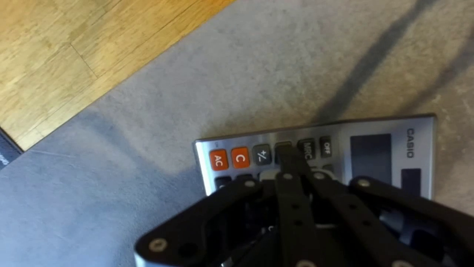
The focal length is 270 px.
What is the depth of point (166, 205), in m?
0.199
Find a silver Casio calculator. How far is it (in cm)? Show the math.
Position in the image: (380, 148)
Edge pixels: (194, 153), (434, 156)
Size in pixels = sqrt((434 - 194)^2 + (156 - 153)^2) = 240 px
Physical size ≈ 14.4 cm
Depth = focal length * physical size / size in pixels = 270 * 14.4 / 240 = 16.2 cm
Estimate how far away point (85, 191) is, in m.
0.198
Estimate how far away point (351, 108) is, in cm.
17.6
